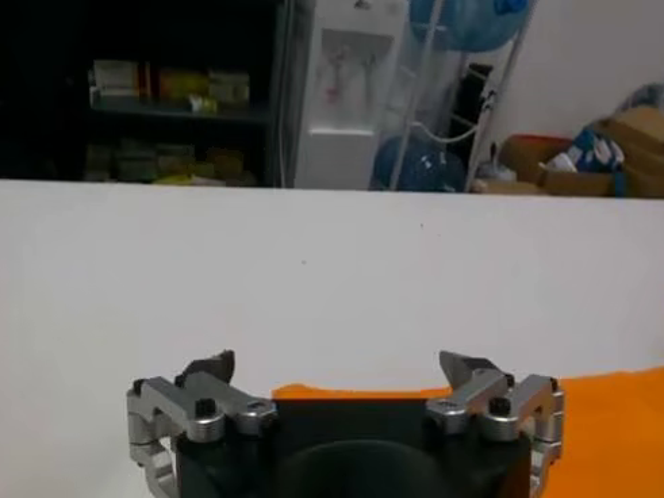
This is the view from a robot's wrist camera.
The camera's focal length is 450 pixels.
[request] Please tell me the depth of the spot at (85, 307) as seen from the camera.
[reply] Around 27.6 centimetres
[request] From the camera, how far is the spot at (240, 215)?
[reply] Around 38.9 centimetres
[request] is the spot at (464, 238) further away than 20 centimetres from cam
True or false?
[reply] True
[request] Which is closest to the camera between the spot at (371, 81) and the spot at (379, 172)?
[reply] The spot at (371, 81)
[request] Check: the spot at (380, 232) nearer than 60 centimetres to camera? True or false?
[reply] True
[request] Tell me how far it is between the spot at (446, 38) and the spot at (371, 81).
[reply] Around 28.0 centimetres
[request] How far is the spot at (85, 307) away from the spot at (380, 232)?
[reply] Around 24.6 centimetres
[request] What distance is the spot at (446, 38) from the camera at?
[reply] Around 145.8 centimetres
